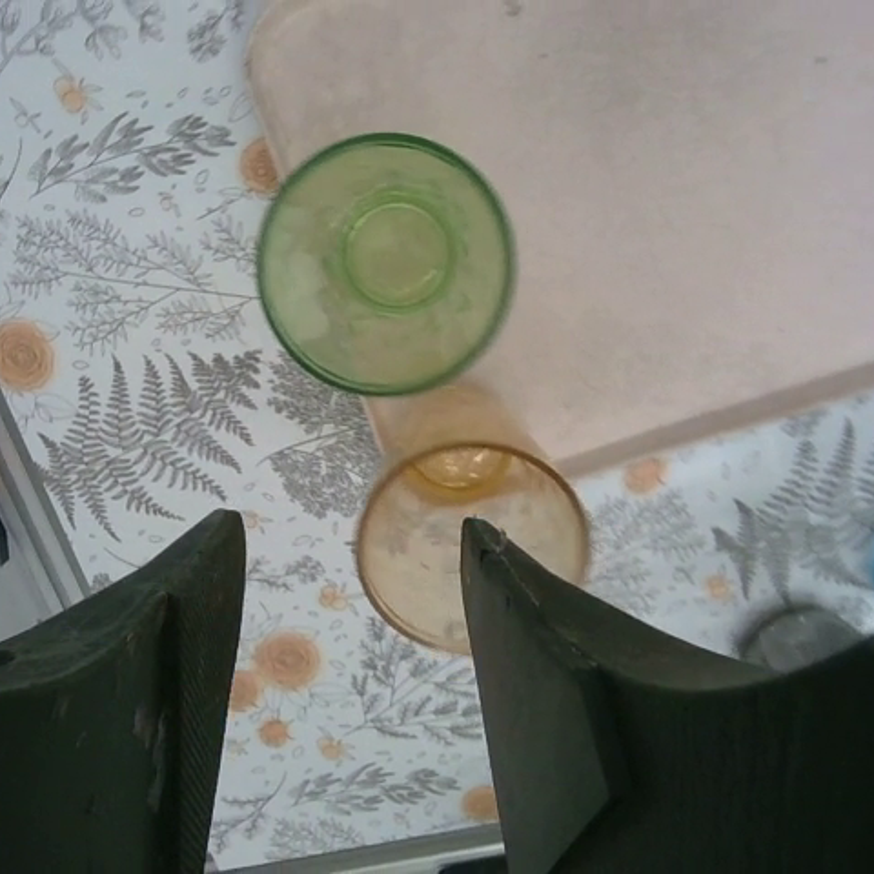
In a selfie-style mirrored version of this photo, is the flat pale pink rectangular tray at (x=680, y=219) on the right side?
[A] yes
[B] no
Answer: [B]
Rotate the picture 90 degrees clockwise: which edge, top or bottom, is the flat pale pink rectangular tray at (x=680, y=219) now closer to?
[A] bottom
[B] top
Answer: [A]
